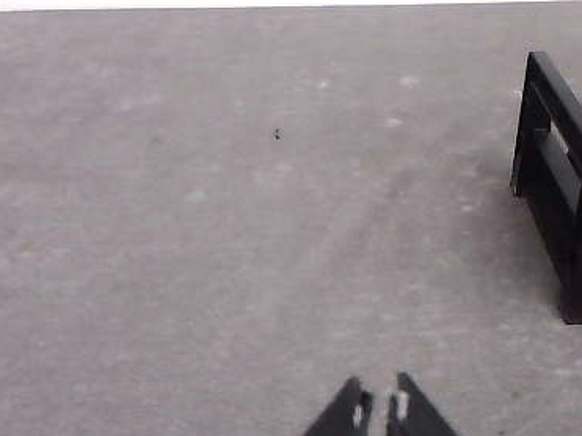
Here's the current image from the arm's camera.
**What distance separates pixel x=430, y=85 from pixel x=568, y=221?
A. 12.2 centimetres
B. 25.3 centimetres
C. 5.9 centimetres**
B.

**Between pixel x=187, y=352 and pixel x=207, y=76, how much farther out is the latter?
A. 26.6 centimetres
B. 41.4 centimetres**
A.

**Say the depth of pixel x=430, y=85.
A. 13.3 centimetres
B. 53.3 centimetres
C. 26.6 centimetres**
B.

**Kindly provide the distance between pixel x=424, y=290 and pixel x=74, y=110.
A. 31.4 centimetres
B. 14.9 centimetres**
A.

